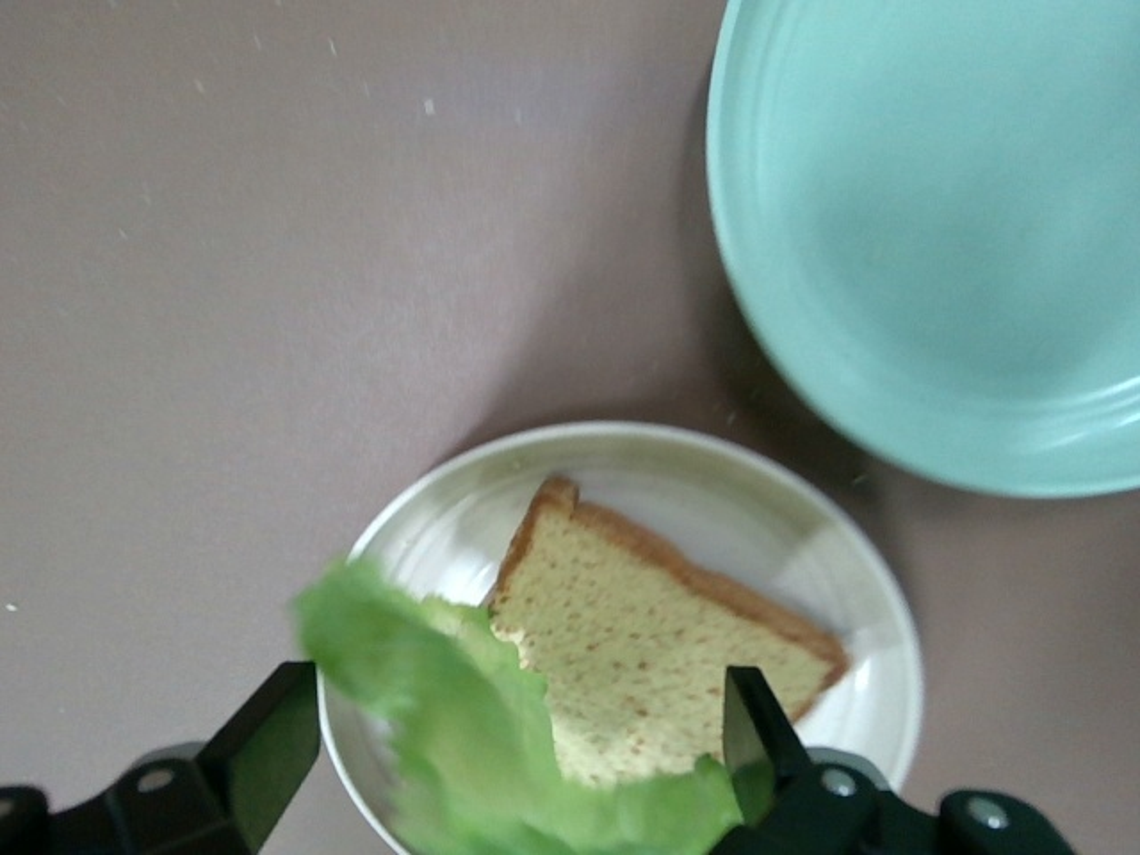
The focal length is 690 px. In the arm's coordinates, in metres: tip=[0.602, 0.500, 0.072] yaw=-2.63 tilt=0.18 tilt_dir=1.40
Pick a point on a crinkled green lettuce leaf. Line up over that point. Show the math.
Crinkled green lettuce leaf: at (424, 663)
Where the gripper would land: (556, 583)
Offset right in the picture ≈ -0.023 m
Offset up in the picture ≈ 0.008 m, ignoring height (the point only appears below the landing spot because of the viewpoint)
Picture right, in the arm's axes = (cos(yaw), sin(yaw)) = (cos(-2.63), sin(-2.63)) = (-0.872, -0.490)
Picture up, in the arm's axes = (-sin(yaw), cos(yaw)) = (0.490, -0.872)
Move = offset right × picture right + offset up × picture up = -0.023 × (-0.872, -0.490) + 0.008 × (0.490, -0.872) = (0.024, 0.004) m
Target = tip + move = (0.602, 0.500) + (0.024, 0.004) = (0.626, 0.504) m
Distance to move = √(0.024² + 0.004²) = 0.024 m
Already lined up (within 0.02 m)? 0.024 ≥ 0.02, so no
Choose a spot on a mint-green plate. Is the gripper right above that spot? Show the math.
Mint-green plate: at (923, 164)
Where the gripper would land: (556, 583)
Offset right in the picture ≈ 0.104 m
Offset up in the picture ≈ 0.123 m
Picture right, in the arm's axes = (cos(yaw), sin(yaw)) = (cos(-2.63), sin(-2.63)) = (-0.872, -0.490)
Picture up, in the arm's axes = (-sin(yaw), cos(yaw)) = (0.490, -0.872)
Move = offset right × picture right + offset up × picture up = 0.104 × (-0.872, -0.490) + 0.123 × (0.490, -0.872) = (-0.030, -0.158) m
Target = tip + move = (0.602, 0.500) + (-0.030, -0.158) = (0.572, 0.342) m
Distance to move = √((-0.030)² + (-0.158)²) = 0.161 m
Lined up (within 0.02 m)? 0.161 ≥ 0.02, so no
